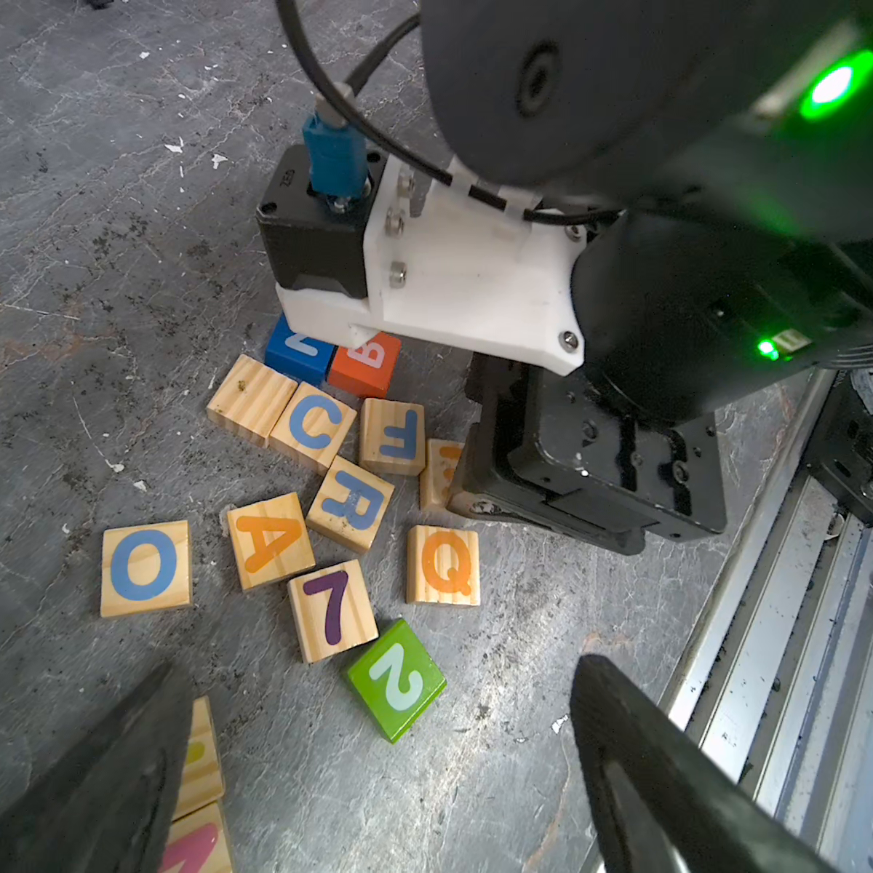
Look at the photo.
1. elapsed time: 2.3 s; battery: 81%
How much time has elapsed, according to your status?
2.3 s
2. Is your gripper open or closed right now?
My gripper is open, with a wide gap between its two fingers.
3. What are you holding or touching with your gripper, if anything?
Nothing that I can see.
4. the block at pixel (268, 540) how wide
~3.0 cm
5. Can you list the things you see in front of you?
I see wooden blocks with letters and numbers, a black and white robot arm with green lights, some cables, a scuffed grey surface and a metal rail.
